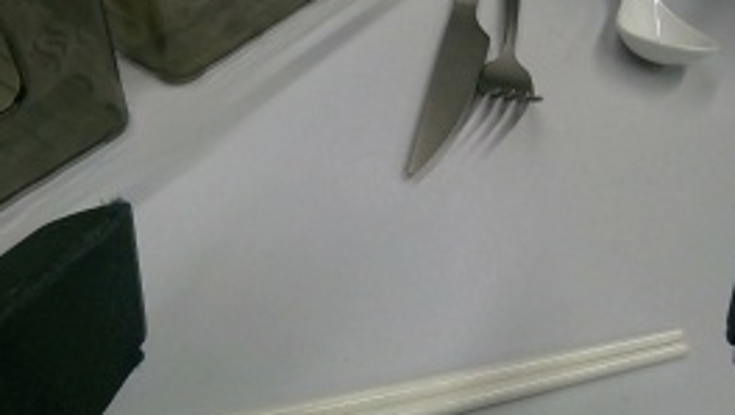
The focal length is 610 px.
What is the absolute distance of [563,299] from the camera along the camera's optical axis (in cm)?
19.1

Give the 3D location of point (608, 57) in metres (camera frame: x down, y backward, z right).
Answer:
(-0.072, -0.282, 0.115)

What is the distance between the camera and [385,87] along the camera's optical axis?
0.831ft

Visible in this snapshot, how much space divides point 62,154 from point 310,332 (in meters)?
0.105

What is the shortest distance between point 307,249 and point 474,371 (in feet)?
0.211

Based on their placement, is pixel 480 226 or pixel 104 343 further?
pixel 480 226

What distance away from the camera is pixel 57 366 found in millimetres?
71

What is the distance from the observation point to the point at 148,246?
0.192 meters

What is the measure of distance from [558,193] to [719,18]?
0.181m

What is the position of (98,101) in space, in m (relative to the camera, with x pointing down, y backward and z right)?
(-0.036, -0.205, -0.091)

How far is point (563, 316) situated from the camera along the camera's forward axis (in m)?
0.187

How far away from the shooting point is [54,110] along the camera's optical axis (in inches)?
7.56

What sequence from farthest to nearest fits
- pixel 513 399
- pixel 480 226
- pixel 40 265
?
1. pixel 480 226
2. pixel 513 399
3. pixel 40 265

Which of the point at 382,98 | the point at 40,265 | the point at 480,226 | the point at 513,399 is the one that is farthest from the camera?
the point at 382,98

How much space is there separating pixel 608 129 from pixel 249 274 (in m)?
0.158

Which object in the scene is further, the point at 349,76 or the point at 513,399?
the point at 349,76

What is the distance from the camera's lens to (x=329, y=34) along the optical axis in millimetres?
275

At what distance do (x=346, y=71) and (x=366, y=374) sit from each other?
138 mm

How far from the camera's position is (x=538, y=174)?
22.7 centimetres

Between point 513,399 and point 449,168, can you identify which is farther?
point 449,168

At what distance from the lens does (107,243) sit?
8.1cm

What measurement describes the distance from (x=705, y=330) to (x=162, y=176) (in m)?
0.185

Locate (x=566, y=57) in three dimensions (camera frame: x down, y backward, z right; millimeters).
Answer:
(-71, -280, 94)
